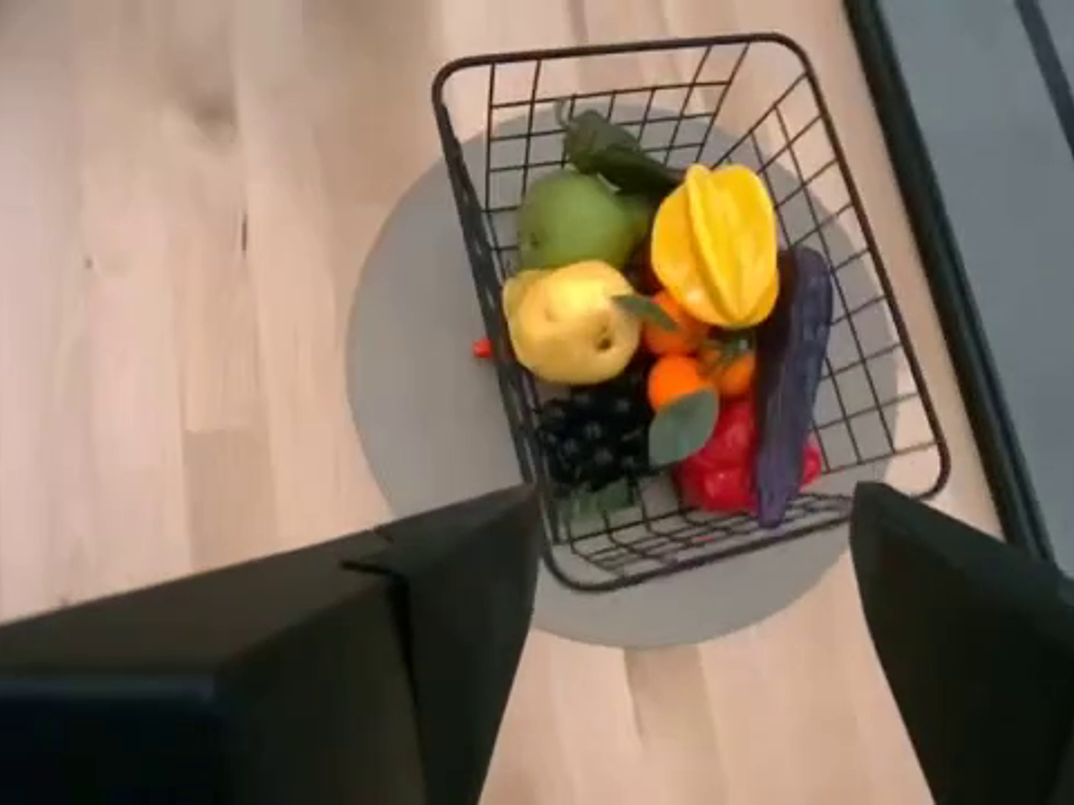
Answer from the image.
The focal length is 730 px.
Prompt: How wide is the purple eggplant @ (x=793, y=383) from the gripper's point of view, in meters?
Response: The true width of the purple eggplant @ (x=793, y=383) is 0.034m.

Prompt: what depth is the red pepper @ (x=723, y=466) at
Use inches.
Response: The distance between the lens and the red pepper @ (x=723, y=466) is 16.6in.

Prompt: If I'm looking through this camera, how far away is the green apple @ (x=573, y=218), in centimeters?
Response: The green apple @ (x=573, y=218) is at a depth of 42.6cm.

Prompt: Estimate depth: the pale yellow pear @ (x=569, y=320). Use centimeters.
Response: The pale yellow pear @ (x=569, y=320) has a depth from the camera of 38.6cm.

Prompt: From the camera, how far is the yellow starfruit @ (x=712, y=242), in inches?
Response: The depth of the yellow starfruit @ (x=712, y=242) is 15.3in.

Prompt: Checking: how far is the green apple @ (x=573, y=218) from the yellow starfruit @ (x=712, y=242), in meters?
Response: The 3D distance between the green apple @ (x=573, y=218) and the yellow starfruit @ (x=712, y=242) comes to 0.088m.

